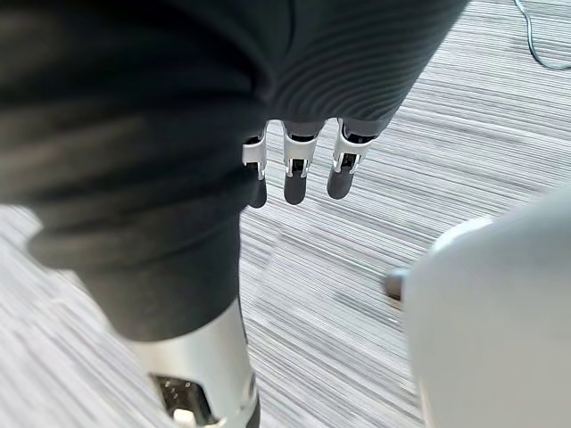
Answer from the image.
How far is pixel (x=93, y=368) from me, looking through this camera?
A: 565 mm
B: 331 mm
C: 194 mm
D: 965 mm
D: 965 mm
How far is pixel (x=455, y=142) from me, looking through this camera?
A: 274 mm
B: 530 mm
B: 530 mm
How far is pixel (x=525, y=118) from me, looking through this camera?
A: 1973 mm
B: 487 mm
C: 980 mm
B: 487 mm
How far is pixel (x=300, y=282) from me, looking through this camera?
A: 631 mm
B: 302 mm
A: 631 mm
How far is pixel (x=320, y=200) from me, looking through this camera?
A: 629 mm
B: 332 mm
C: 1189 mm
A: 629 mm
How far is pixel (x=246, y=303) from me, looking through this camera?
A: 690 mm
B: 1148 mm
A: 690 mm
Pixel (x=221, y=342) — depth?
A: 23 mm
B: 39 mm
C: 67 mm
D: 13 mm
C: 67 mm
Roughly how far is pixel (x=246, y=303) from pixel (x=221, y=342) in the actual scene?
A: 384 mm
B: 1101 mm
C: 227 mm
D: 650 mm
D: 650 mm
